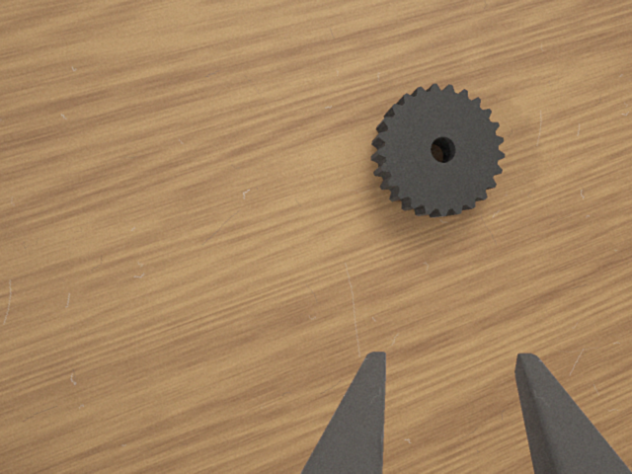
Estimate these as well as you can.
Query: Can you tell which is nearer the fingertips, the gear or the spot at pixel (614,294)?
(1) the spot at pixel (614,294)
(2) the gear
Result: 2
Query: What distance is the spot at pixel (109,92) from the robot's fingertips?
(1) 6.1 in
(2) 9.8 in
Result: 1
